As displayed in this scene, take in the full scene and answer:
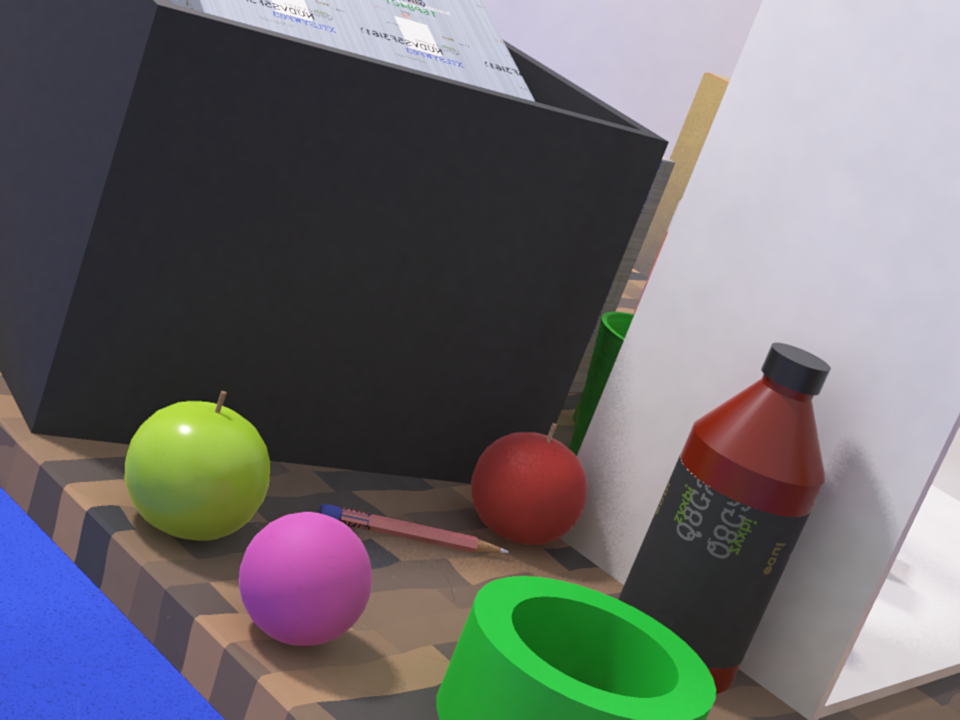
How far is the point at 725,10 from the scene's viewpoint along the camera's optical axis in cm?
320.7

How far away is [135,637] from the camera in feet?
7.494

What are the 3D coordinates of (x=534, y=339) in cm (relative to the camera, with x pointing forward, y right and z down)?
(93.5, 3.0, -1.1)

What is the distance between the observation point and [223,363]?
851mm

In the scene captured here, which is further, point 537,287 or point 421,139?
point 537,287

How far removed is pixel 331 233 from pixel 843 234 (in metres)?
0.254

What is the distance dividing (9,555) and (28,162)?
159.1 centimetres

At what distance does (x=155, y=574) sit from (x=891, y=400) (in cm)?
35.4

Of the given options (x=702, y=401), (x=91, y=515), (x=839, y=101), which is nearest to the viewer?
(x=91, y=515)

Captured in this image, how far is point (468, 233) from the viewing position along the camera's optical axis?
0.884 meters

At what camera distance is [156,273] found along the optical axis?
2.666ft

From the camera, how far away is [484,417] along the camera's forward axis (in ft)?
3.094

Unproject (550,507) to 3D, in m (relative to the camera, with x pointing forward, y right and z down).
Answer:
(0.875, 0.037, 0.077)

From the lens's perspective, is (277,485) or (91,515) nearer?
(91,515)

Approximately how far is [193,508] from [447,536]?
0.541 ft

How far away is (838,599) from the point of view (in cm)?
81.8

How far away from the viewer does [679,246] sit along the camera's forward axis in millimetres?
879

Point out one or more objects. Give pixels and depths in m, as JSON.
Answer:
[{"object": "ball", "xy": [305, 579], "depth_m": 0.689}]
